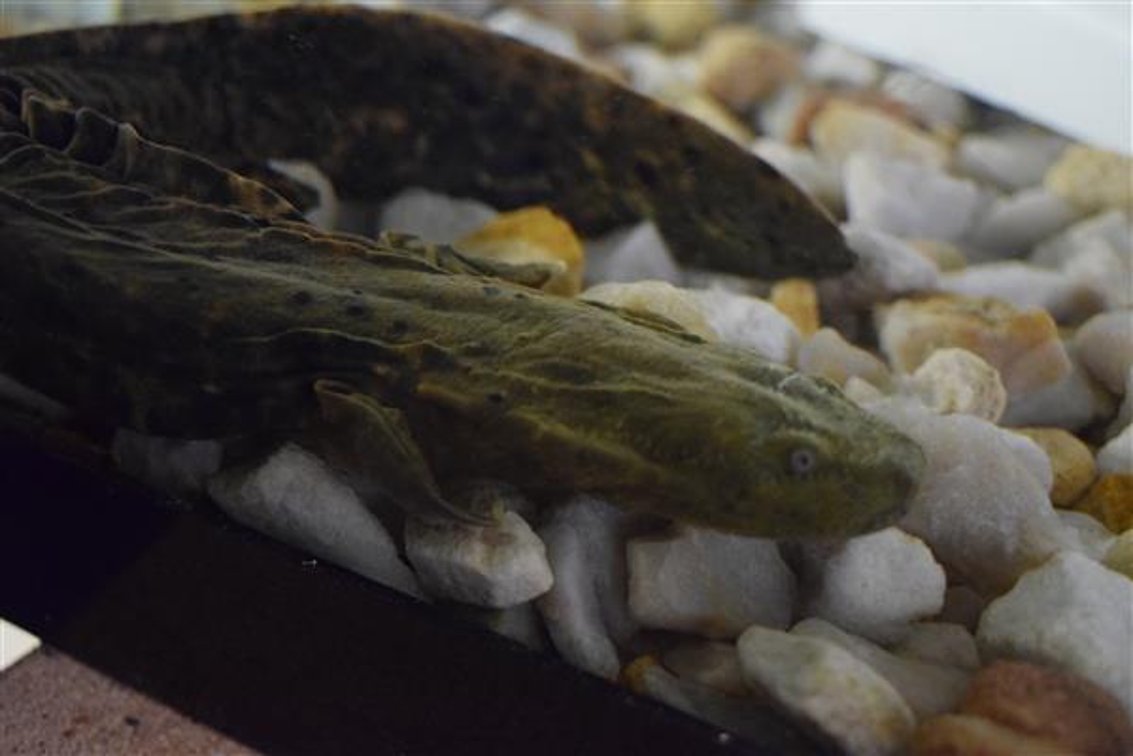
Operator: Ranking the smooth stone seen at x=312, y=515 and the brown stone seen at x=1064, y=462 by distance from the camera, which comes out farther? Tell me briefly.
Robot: My answer is the brown stone.
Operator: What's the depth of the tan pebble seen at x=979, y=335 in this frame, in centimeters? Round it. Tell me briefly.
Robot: Roughly 44 cm.
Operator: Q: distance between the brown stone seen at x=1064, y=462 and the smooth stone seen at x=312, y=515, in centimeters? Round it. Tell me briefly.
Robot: Estimated: 16 cm.
